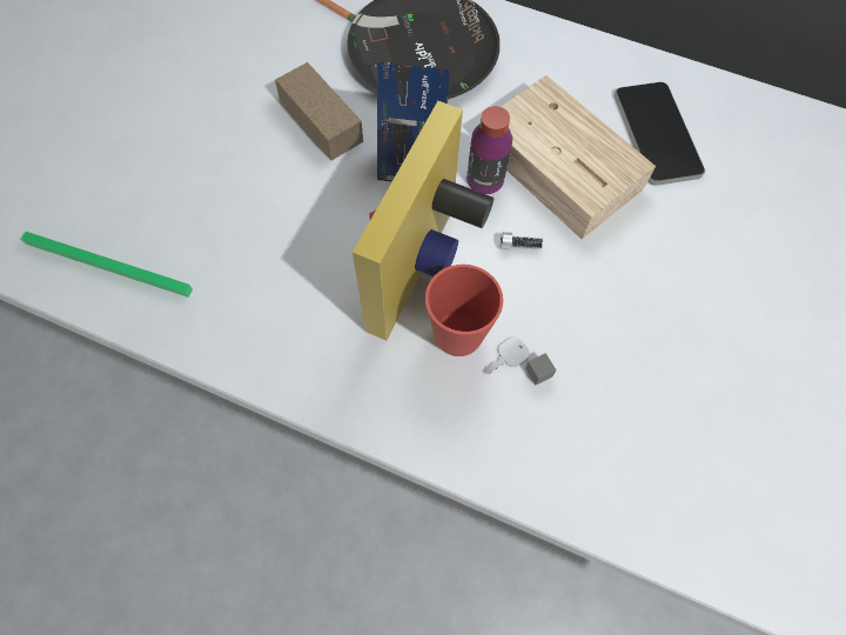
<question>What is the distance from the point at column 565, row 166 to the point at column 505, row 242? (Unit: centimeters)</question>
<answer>10.8</answer>
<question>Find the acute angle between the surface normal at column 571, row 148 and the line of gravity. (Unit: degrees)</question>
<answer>0</answer>
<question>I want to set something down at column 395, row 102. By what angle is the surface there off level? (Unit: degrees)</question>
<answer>72</answer>
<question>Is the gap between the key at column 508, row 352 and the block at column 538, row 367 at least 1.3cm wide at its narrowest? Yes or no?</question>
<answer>No.</answer>
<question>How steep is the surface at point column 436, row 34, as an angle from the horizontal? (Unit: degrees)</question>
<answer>0</answer>
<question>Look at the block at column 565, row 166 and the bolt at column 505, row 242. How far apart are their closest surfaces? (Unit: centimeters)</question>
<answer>3.9</answer>
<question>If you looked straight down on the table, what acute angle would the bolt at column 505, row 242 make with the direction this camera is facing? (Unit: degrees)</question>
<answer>87</answer>
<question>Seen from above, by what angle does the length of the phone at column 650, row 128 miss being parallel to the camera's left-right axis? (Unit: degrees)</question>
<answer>79</answer>
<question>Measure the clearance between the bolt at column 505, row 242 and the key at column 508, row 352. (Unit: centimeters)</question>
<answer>10.3</answer>
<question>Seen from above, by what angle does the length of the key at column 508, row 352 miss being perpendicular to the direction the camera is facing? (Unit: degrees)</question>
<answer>36</answer>
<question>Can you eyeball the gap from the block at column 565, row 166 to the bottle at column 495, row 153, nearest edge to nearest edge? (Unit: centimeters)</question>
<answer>0.5</answer>
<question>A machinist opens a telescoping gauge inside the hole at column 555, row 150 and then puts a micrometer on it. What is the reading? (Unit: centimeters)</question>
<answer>1.3</answer>
